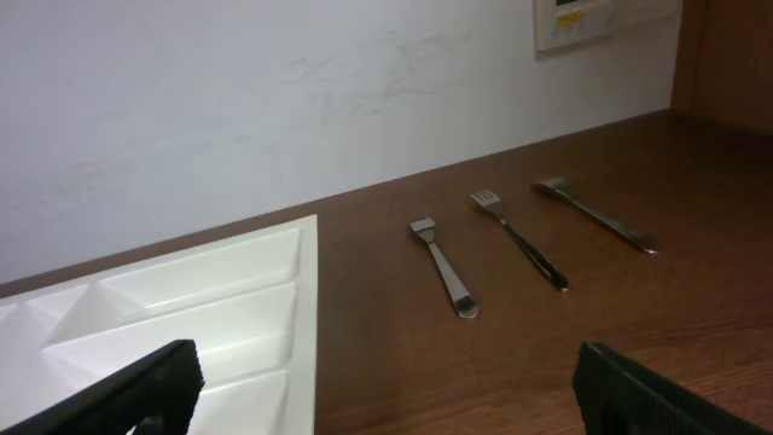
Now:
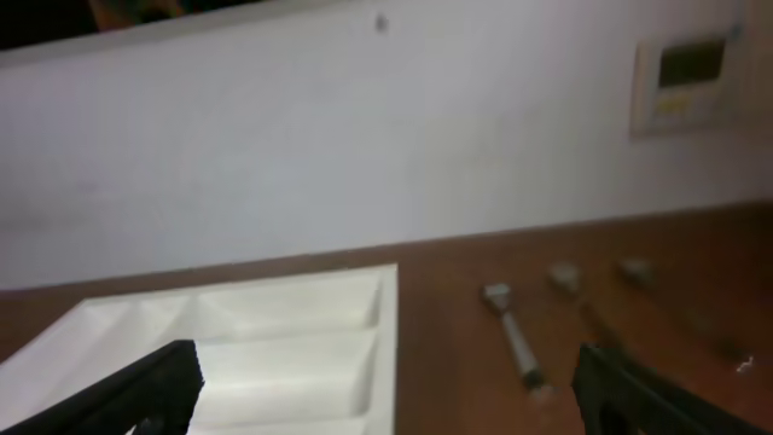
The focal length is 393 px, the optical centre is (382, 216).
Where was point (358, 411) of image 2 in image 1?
[285, 360]
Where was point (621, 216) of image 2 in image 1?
[537, 141]
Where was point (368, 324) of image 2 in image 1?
[292, 276]
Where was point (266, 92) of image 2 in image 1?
[144, 43]
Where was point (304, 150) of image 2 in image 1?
[202, 107]
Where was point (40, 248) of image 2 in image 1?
out of view
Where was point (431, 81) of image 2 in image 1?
[331, 16]
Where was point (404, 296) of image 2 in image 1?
[330, 246]
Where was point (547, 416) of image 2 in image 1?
[478, 332]
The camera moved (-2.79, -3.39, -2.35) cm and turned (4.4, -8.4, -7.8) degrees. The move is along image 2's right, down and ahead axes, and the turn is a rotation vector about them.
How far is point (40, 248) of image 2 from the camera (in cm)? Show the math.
Same point in image 1: out of view, so can't triangulate
Depth ≈ 69.6 cm
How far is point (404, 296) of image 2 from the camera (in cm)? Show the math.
Same point in image 1: (330, 246)
Lens distortion: small
Without the rotation = (330, 246) rotated by (-4.4, 8.4, 7.8) degrees = (382, 273)
Shift in y = 273 − 296 = -23 px
Pixels from centre = 273 − 216 = 57 px
Depth = (focal length × move down − pixels from centre × move ahead) ÷ shift = (393 × (-3.39) − 57 × (-2.35)) ÷ (-23) = (-1332.27 − (-133.95)) ÷ (-23) = -1198.32 ÷ (-23) = 52.1 cm
